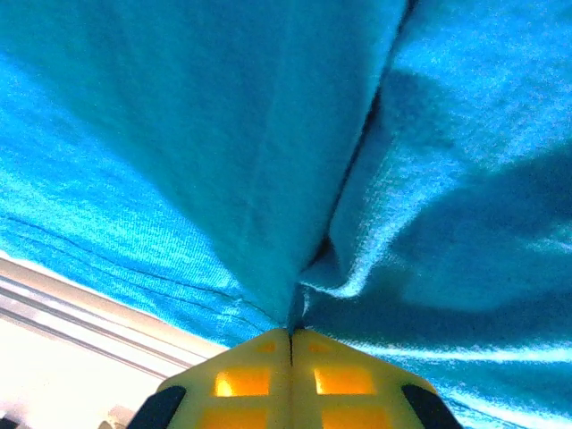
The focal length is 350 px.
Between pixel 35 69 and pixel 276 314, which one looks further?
pixel 276 314

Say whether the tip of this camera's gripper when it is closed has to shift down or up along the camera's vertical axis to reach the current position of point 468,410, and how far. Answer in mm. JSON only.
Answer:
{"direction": "down", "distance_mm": 20}

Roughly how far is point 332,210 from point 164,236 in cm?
5.1

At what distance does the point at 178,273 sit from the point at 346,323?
0.170ft

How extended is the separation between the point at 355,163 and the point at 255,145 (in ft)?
0.07

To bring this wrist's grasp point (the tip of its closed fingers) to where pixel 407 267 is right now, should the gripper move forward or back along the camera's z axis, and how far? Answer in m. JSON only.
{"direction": "back", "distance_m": 0.020}

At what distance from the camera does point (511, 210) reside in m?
0.06

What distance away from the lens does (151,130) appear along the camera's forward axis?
0.262ft

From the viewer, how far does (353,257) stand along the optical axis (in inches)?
2.95

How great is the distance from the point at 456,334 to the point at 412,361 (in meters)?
0.02

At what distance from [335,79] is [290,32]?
0.01 metres

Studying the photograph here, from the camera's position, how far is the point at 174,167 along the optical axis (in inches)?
3.32

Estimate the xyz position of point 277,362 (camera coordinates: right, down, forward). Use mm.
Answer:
(-2, 30, 72)

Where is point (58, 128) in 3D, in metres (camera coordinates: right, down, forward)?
(-0.059, -0.023, 0.089)

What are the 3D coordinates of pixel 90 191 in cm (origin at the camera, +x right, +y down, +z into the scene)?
(-5.6, -0.8, 10.0)

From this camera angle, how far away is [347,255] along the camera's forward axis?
0.08 m

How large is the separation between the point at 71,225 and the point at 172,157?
53 mm

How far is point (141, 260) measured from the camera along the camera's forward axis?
108mm

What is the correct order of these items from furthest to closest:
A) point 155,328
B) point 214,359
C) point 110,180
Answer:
point 155,328 > point 110,180 > point 214,359

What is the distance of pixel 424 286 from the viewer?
7.6 centimetres

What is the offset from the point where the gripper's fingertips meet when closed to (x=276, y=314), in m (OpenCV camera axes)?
(-0.004, -0.007, 0.008)

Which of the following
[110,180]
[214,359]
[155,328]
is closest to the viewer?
[214,359]

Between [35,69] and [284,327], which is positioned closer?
[35,69]

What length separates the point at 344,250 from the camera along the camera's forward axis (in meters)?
0.08

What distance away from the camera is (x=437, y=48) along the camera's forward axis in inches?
1.99

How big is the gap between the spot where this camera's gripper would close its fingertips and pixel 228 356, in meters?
0.02

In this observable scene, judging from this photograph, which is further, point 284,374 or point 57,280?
point 57,280
